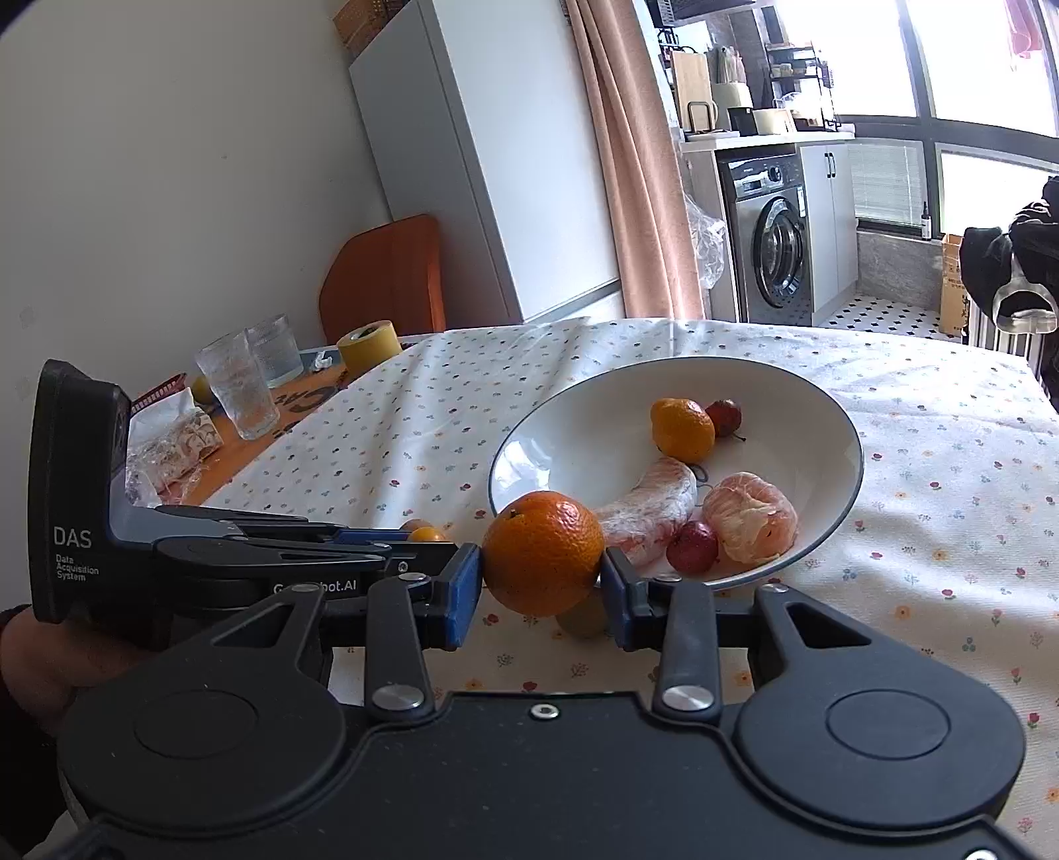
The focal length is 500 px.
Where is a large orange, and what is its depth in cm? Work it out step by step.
Position in the image: (542, 550)
Opposite edges: (521, 613), (561, 494)
Span in the image = √((561 − 521)² + (613 − 494)²) = 126 px
True span ≈ 3.4 cm
Distance = focal length × true span / span in the image = 500 × 3.4 / 126 = 13.5 cm
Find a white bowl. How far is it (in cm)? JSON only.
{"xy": [586, 446], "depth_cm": 32.3}
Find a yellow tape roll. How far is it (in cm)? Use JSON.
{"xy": [365, 347], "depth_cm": 58.8}
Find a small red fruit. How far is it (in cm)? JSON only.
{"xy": [693, 550], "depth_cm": 21.1}
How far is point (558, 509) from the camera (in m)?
0.130
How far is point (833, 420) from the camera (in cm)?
24.4
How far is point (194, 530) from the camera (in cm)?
17.1
